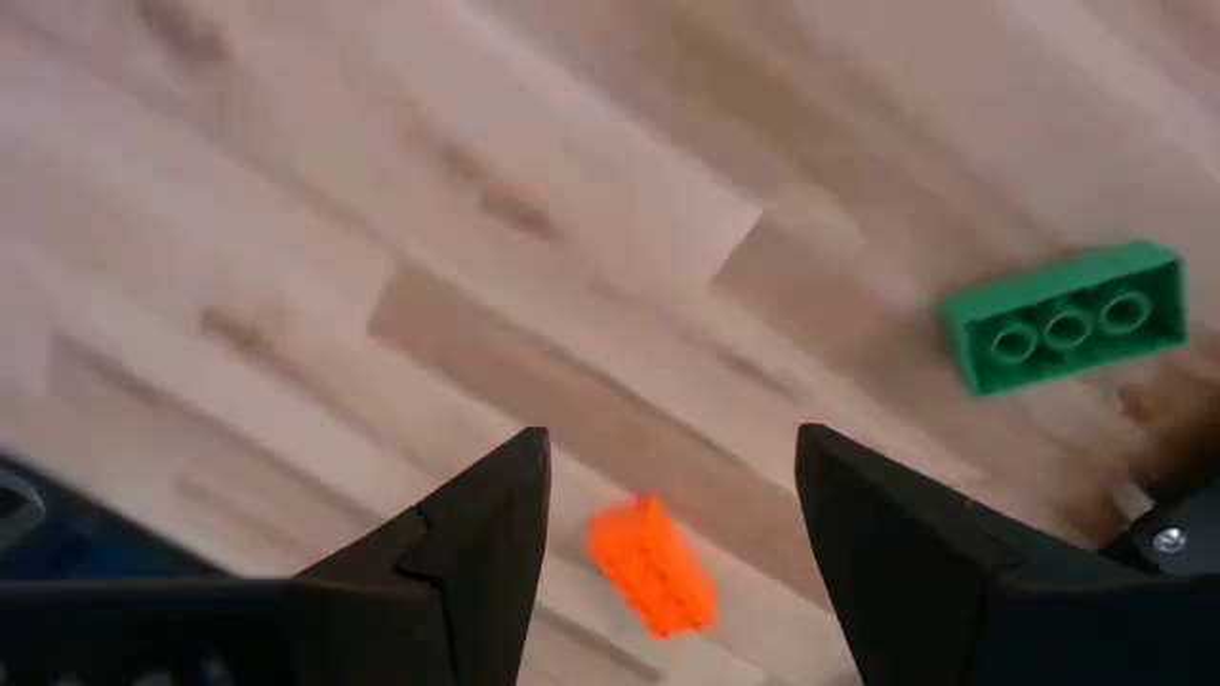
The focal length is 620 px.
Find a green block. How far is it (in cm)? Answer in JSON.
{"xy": [1049, 324], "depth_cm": 20.2}
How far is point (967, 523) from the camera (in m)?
0.069
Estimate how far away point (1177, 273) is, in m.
0.190
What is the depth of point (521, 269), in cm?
23.8
